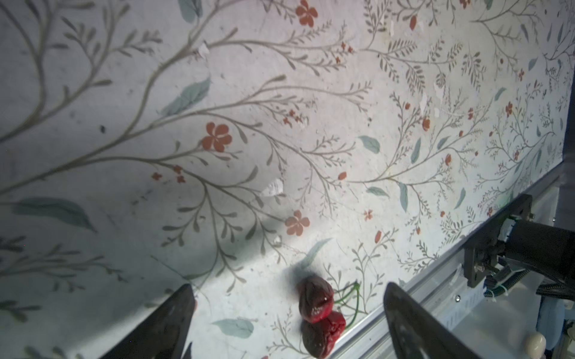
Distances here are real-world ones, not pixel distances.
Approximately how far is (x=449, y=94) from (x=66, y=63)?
27.8 centimetres

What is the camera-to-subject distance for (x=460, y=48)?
197mm

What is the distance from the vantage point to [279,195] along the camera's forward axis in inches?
5.15

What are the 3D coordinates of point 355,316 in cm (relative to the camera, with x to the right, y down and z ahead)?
(5.6, 10.6, 16.7)

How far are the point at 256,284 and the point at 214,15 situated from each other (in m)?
0.145

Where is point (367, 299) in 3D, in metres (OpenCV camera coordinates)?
(0.074, 0.105, 0.188)

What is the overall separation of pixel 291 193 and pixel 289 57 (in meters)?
0.078

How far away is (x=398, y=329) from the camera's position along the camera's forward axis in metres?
0.083

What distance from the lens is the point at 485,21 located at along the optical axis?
209 mm

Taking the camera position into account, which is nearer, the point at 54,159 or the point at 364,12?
the point at 54,159

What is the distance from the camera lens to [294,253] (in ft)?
0.469

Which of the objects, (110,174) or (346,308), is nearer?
(110,174)

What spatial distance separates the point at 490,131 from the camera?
0.820 feet

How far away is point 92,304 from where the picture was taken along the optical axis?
9.4 centimetres

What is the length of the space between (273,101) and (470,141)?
0.244m

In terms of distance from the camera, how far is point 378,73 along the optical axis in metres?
0.154

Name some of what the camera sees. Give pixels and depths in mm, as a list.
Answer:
- floral worktop (280, 93): 121 mm
